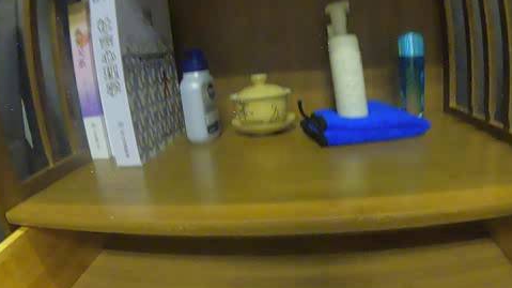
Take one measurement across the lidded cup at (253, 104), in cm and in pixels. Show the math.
True size ≈ 7.7 cm
Endpoints: (230, 106), (289, 103)
Apparent size = √((289 - 230)² + (106 - 103)²) = 59 px
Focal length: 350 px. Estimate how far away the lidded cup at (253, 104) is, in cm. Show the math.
Depth = focal length × true size / apparent size = 350 × 7.7 / 59 = 45.7 cm
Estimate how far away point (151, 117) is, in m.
0.420
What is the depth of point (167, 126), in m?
0.468
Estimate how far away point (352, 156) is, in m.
0.351
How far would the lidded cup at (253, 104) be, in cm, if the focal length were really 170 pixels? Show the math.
Depth = focal length × true size / apparent size = 170 × 7.7 / 59 = 22.2 cm
